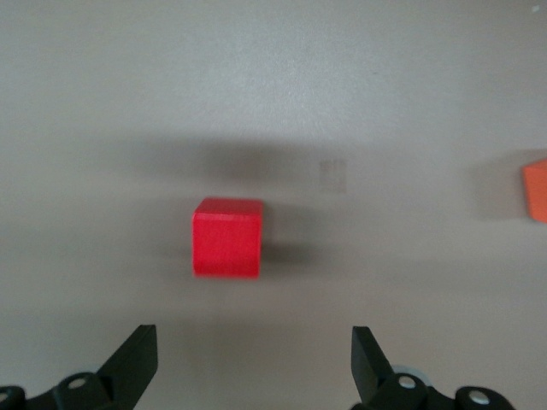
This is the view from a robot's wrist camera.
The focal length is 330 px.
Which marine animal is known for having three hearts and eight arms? The octopus
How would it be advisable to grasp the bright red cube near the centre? Grip two opposite sides evenly.
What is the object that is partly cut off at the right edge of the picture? It is an orange block.
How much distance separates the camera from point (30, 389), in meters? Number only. 0.324
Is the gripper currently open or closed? The gripper is open.
